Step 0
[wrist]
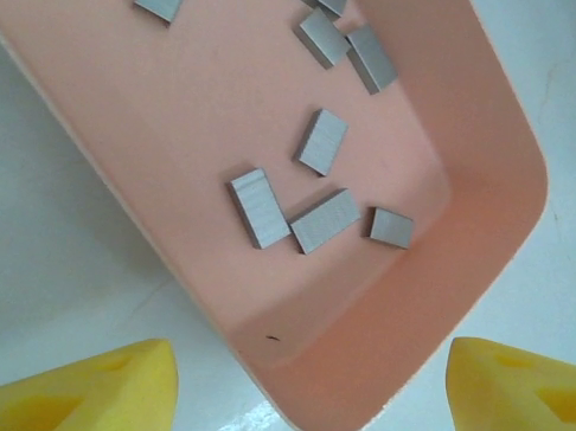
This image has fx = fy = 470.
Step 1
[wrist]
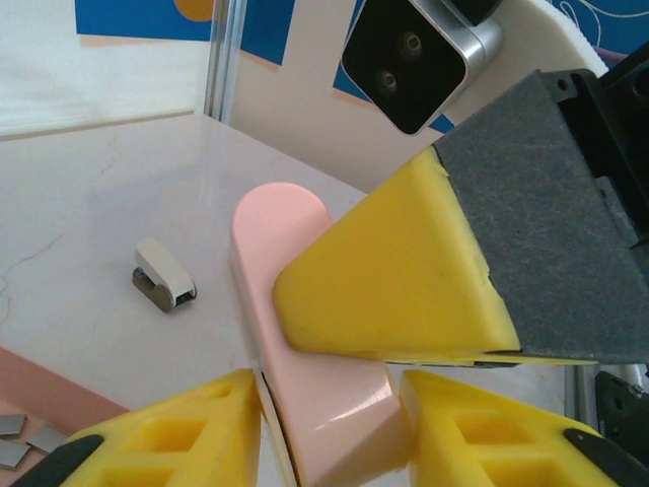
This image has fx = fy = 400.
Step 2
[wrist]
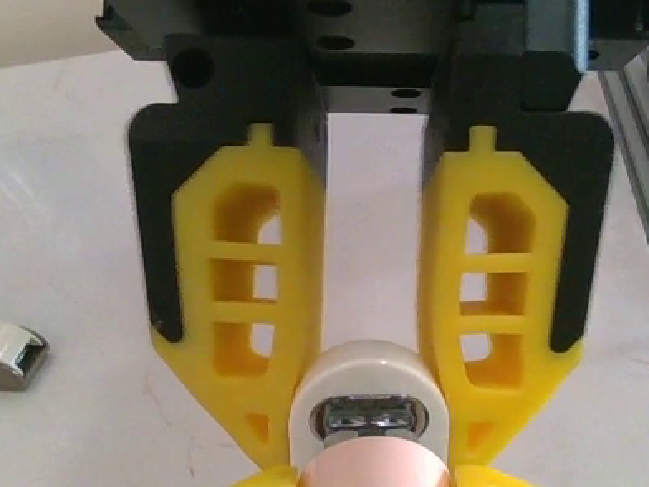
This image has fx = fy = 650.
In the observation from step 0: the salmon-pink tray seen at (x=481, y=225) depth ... 0.180 m
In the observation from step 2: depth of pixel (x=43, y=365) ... 0.378 m
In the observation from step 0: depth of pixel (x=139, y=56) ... 0.146 m
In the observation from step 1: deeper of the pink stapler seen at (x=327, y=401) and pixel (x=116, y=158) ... Pixel (x=116, y=158)
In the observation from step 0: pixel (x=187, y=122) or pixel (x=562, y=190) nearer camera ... Pixel (x=187, y=122)
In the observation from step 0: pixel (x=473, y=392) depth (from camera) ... 0.081 m
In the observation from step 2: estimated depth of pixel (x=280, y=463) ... 0.114 m
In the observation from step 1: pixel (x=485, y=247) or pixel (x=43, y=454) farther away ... Pixel (x=43, y=454)
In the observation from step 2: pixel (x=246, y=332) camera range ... 0.113 m
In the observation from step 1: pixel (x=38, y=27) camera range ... 0.513 m
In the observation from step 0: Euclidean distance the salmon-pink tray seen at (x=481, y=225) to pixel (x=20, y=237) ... 0.158 m
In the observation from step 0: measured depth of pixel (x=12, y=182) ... 0.132 m
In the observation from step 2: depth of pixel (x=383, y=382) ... 0.102 m
